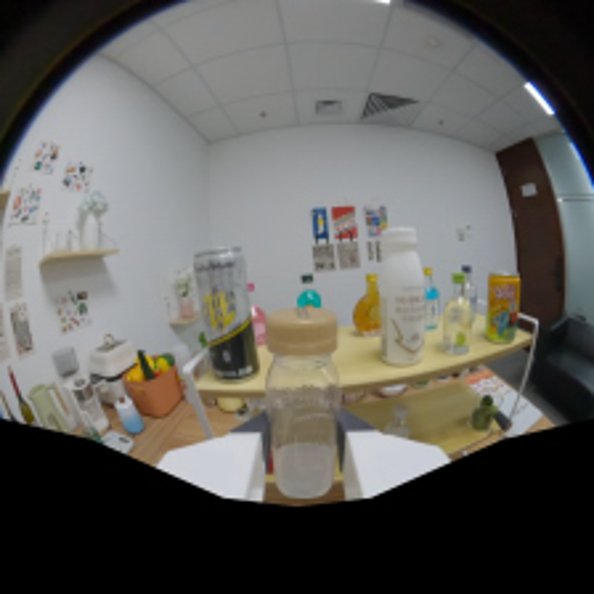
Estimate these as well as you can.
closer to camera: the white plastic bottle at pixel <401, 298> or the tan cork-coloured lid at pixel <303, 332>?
The tan cork-coloured lid

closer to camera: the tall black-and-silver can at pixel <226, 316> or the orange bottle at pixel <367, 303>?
The tall black-and-silver can

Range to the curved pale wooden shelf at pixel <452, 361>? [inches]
8.3 in

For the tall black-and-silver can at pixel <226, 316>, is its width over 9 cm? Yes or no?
No

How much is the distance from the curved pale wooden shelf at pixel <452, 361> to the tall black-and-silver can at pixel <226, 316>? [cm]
25.0 cm

